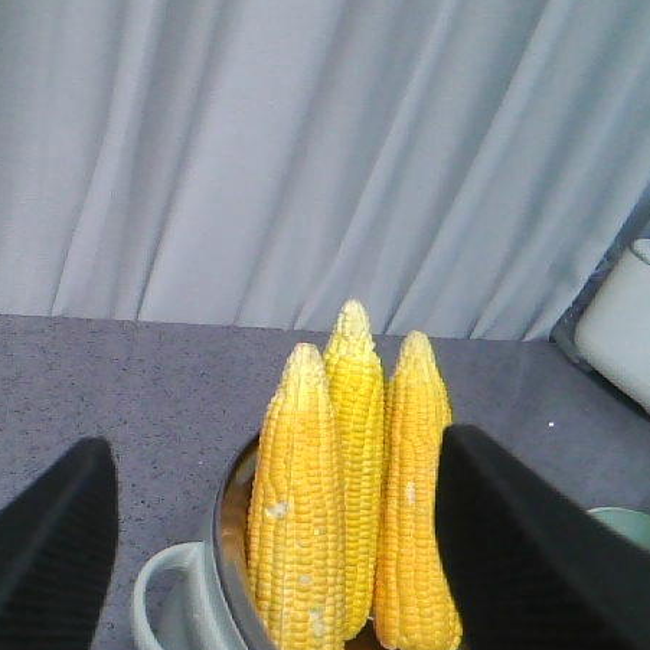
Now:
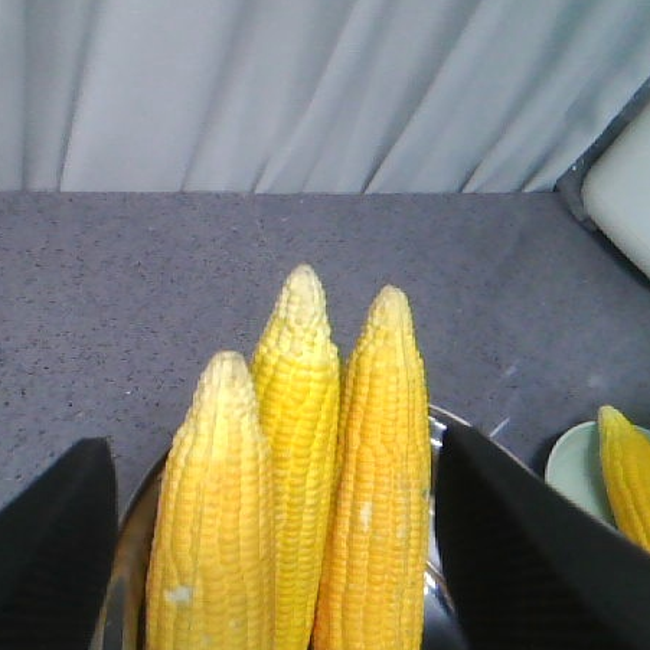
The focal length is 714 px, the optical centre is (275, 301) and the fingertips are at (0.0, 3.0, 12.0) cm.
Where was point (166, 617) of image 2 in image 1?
[267, 529]
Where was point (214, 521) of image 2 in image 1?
[301, 452]
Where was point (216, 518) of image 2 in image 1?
[303, 450]
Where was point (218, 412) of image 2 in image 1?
[301, 379]
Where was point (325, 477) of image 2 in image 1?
[376, 454]
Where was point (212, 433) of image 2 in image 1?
[297, 393]
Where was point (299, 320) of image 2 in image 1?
[352, 332]
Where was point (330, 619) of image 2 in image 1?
[387, 582]
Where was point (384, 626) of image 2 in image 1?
[431, 583]
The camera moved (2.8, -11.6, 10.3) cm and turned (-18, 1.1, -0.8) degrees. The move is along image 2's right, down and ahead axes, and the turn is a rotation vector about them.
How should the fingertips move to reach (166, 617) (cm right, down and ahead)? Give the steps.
Same point in image 1: (267, 529)
Lens distortion: small
Corrected for the turn = (267, 529) rotated by (18, -1.1, 0.8) degrees = (252, 297)
Shift in y = 297 − 617 = -320 px
Pixels from centre = 297 − 301 = -4 px
Depth = (focal length × move down − pixels from centre × move ahead) ÷ shift = (714 × (-11.6) − (-4) × 10.3) ÷ (-320) = (-8282.4 − (-41.2)) ÷ (-320) = -8241.2 ÷ (-320) = 25.8 cm
Right of the camera = (x − centre x) × depth ÷ focal length = (166 − 275) × 25.8 ÷ 714 = -3.9 cm
Down from the camera = (y − centre y) × depth ÷ focal length = (617 − 301) × 25.8 ÷ 714 = 11.4 cm
Offset = (right, down, depth) − fingertips = (-3.9, 11.4, 25.8) − (0.0, 3.0, 12.0) = (-3.9, 8.4, 13.8) cm
Would the fingertips close on that exact spot? no
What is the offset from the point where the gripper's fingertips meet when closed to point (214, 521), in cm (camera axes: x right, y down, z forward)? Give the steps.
Same point in image 1: (301, 452)
Lens distortion: small
Corrected for the turn = (301, 452) rotated by (18, -1.1, 0.8) degrees = (286, 225)
Shift in y = 225 − 521 = -296 px
Pixels from centre = 225 − 301 = -76 px
Depth = (focal length × move down − pixels from centre × move ahead) ÷ shift = (714 × (-11.6) − (-76) × 10.3) ÷ (-296) = (-8282.4 − (-782.8)) ÷ (-296) = -7499.6 ÷ (-296) = 25.3 cm
Right of the camera = (x − centre x) × depth ÷ focal length = (214 − 275) × 25.3 ÷ 714 = -2.2 cm
Down from the camera = (y − centre y) × depth ÷ focal length = (521 − 301) × 25.3 ÷ 714 = 7.8 cm
Offset = (right, down, depth) − fingertips = (-2.2, 7.8, 25.3) − (0.0, 3.0, 12.0) = (-2.2, 4.8, 13.3) cm
Would the fingertips close on that exact spot? no
